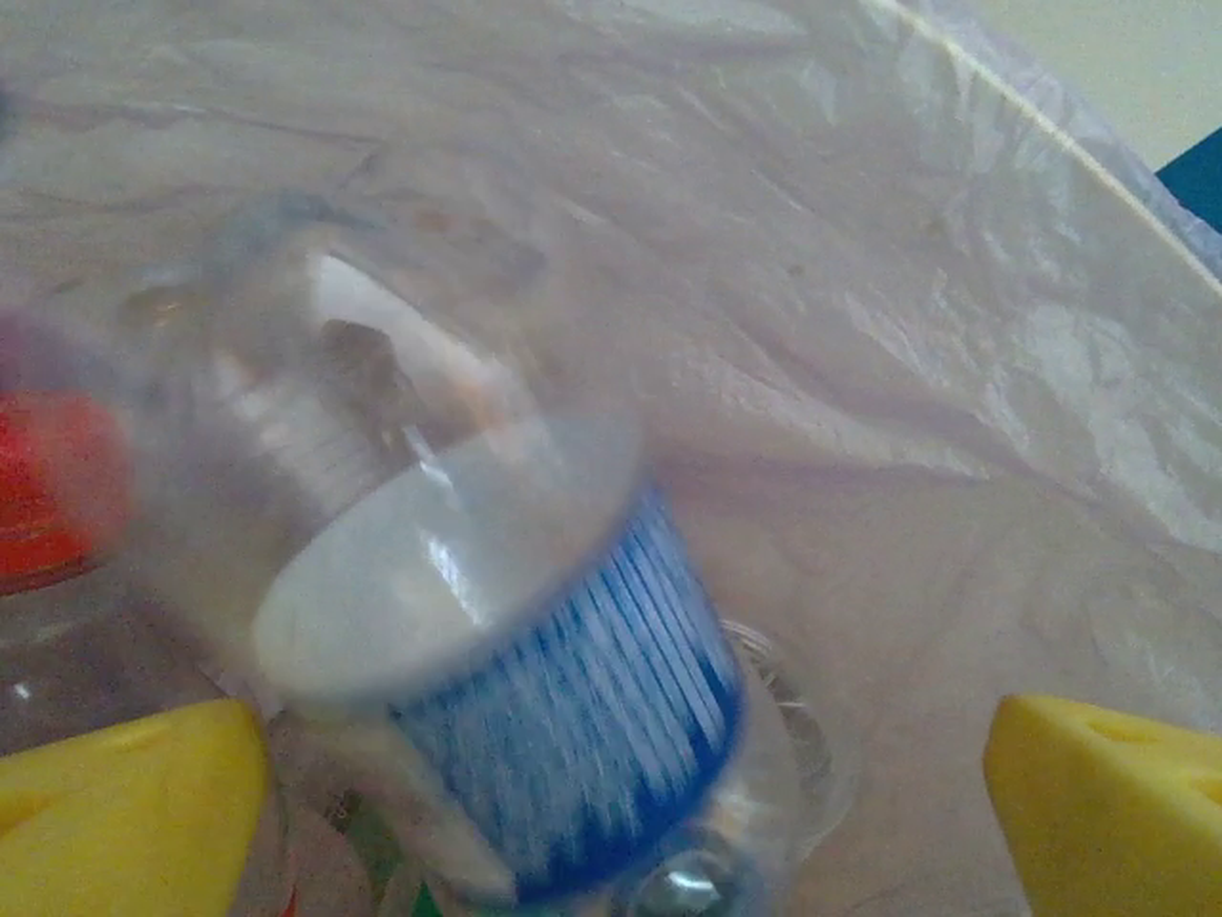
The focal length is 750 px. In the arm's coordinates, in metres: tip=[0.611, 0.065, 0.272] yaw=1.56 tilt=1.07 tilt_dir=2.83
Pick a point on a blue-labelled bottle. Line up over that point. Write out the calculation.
Blue-labelled bottle: pixel (554, 707)
Where the gripper would land: (624, 736)
Offset right in the picture: about -0.010 m
Offset up in the picture: about 0.002 m
Picture right, in the arm's axes = (cos(yaw), sin(yaw)) = (cos(1.56), sin(1.56)) = (0.011, 1.000)
Picture up, in the arm's axes = (-sin(yaw), cos(yaw)) = (-1.000, 0.011)
Move = offset right * picture right + offset up * picture up = -0.010 * (0.011, 1.000) + 0.002 * (-1.000, 0.011) = (-0.002, -0.010) m
Target = tip + move = (0.611, 0.065) + (-0.002, -0.010) = (0.609, 0.055) m
Length of the move = sqrt((-0.002)^2 + (-0.010)^2) = 0.010 m
Already lined up (within 0.02 m)? 0.010 < 0.02, so yes
